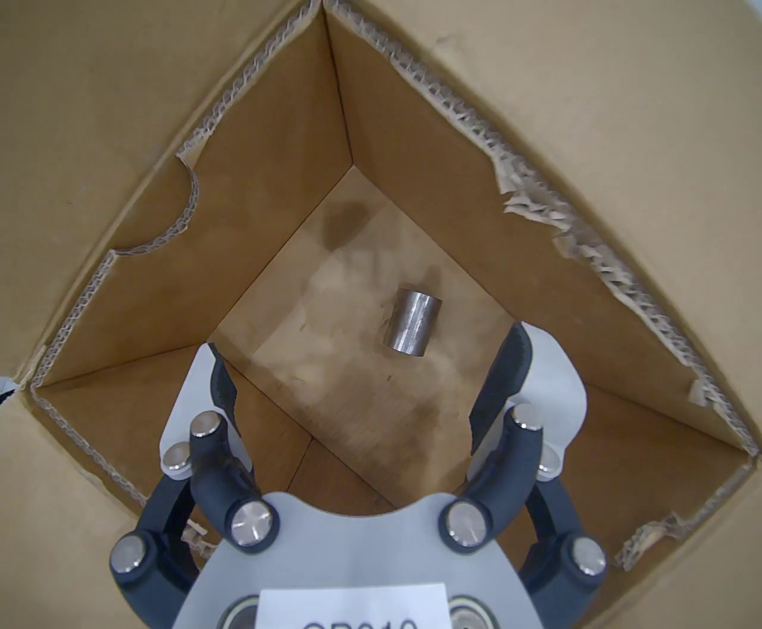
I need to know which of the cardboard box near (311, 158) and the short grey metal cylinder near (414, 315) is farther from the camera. The short grey metal cylinder
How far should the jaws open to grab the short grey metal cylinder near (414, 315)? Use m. 0.037 m
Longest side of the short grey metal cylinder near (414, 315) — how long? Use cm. 5.2 cm
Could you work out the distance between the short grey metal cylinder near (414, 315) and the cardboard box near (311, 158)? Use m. 0.140 m
